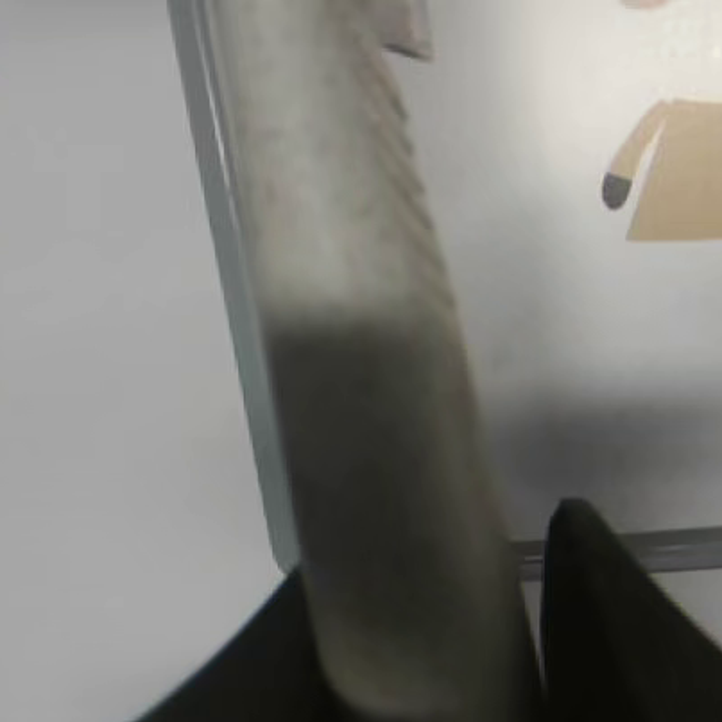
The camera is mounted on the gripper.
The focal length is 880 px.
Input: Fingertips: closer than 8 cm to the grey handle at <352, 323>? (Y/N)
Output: Y
